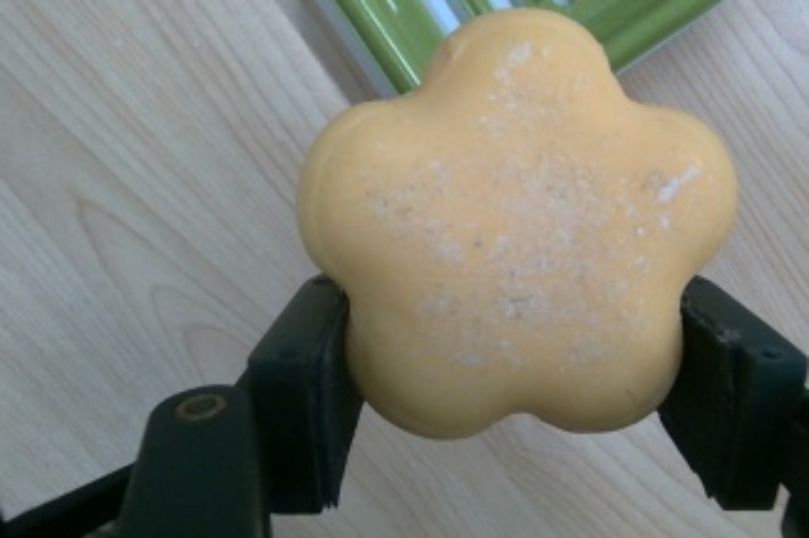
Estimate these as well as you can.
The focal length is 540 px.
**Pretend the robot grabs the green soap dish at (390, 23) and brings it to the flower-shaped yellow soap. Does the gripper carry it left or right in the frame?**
Right

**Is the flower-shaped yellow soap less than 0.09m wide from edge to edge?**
Yes

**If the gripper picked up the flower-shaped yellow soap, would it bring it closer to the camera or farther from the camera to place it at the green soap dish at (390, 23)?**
Farther

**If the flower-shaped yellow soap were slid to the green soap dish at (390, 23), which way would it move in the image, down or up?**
Up

